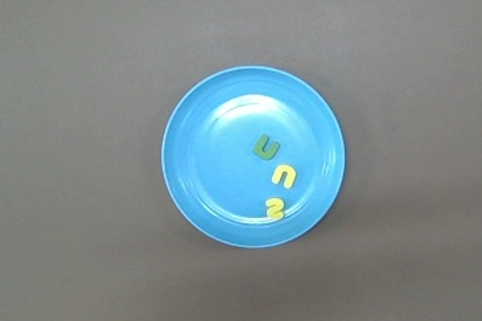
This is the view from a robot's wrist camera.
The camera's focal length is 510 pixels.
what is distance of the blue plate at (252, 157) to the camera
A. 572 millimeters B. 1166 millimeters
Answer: A. 572 millimeters
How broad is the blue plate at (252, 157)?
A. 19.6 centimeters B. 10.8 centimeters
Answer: A. 19.6 centimeters
